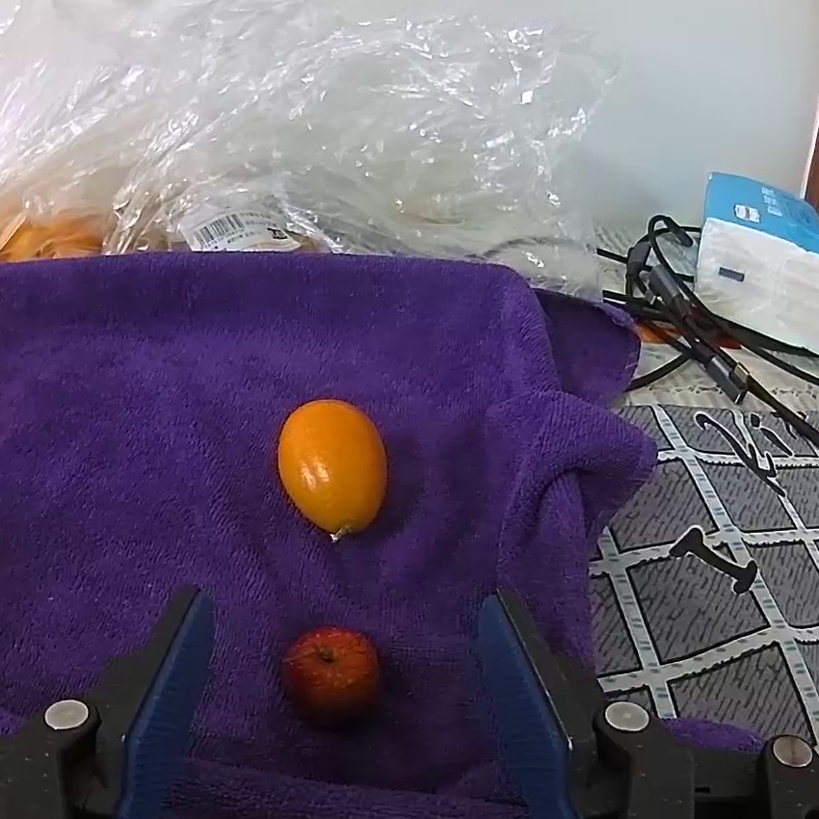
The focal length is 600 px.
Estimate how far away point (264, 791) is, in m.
0.092
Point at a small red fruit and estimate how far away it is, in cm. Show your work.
Pixel: (331, 677)
Endpoints: (281, 676), (379, 676)
Span in pixels = 379 - 281 = 98 px
Real span ≈ 2.2 cm
Depth = focal length * real span / span in pixels = 600 * 2.2 / 98 = 13.5 cm
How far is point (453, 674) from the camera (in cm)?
13.7
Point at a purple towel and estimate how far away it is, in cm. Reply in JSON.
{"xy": [80, 421], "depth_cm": 21.3}
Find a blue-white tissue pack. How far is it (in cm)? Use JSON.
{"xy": [770, 269], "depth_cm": 24.3}
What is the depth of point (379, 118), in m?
0.281
